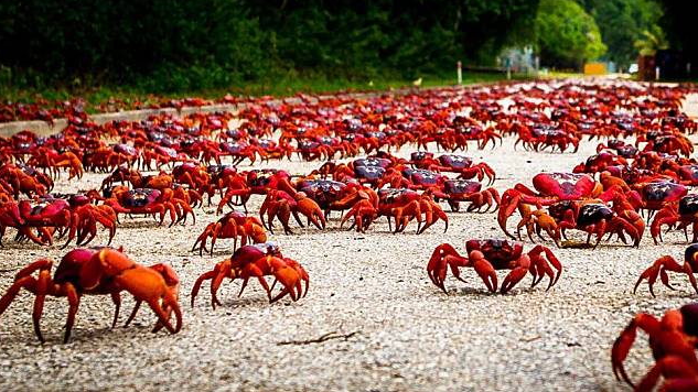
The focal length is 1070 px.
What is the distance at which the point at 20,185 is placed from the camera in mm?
7786

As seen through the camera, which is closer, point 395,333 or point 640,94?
point 395,333

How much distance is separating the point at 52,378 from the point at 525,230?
3655mm

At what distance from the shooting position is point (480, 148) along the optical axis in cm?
1301

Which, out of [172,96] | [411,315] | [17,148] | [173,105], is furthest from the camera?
[172,96]

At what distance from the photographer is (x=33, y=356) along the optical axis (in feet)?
12.1

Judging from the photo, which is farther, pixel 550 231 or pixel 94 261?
pixel 550 231

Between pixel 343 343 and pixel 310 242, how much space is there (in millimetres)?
2316

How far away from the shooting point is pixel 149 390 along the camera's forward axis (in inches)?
128

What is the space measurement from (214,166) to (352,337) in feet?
15.0

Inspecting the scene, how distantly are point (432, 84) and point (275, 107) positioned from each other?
18.6 meters

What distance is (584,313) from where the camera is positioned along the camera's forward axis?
4121 millimetres

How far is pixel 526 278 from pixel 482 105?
16248mm

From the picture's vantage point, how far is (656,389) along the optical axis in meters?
3.02

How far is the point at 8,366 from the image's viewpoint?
140 inches

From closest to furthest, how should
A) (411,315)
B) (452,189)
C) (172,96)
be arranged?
(411,315) < (452,189) < (172,96)

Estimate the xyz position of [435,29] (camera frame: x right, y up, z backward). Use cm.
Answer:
(372, 722, -4606)

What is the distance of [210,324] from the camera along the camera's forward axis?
4078 millimetres

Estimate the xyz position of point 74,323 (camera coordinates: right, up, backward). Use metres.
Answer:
(-1.06, -0.49, -4.11)

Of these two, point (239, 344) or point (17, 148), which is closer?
point (239, 344)

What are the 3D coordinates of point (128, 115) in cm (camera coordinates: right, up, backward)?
(-365, 134, -1763)

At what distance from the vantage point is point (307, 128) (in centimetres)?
1409

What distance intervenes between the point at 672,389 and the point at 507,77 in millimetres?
52821
